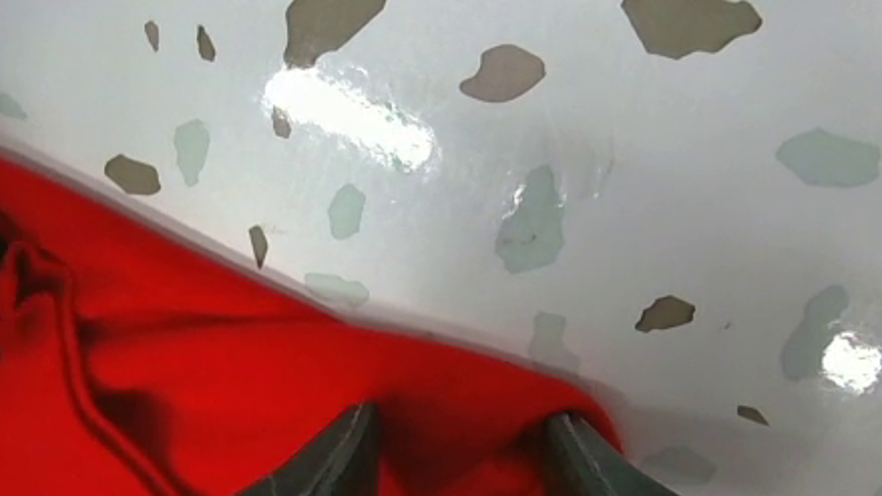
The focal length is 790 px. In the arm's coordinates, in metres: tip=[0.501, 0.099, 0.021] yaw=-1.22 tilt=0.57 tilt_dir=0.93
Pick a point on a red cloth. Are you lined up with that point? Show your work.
Red cloth: at (157, 378)
Going straight down, the gripper lands at: (462, 414)
Offset right in the picture ≈ -0.069 m
Offset up in the picture ≈ -0.002 m
Picture right, in the arm's axes = (cos(yaw), sin(yaw)) = (cos(-1.22), sin(-1.22)) = (0.344, -0.939)
Picture up, in the arm's axes = (-sin(yaw), cos(yaw)) = (0.939, 0.344)
Move = offset right · picture right + offset up · picture up = -0.069 · (0.344, -0.939) + (-0.002) · (0.939, 0.344) = (-0.026, 0.064) m
New position = tip + move = (0.501, 0.099) + (-0.026, 0.064) = (0.475, 0.163) m
Length of the move = √((-0.026)² + 0.064²) = 0.069 m
Lined up (within 0.02 m)? 0.069 ≥ 0.02, so no
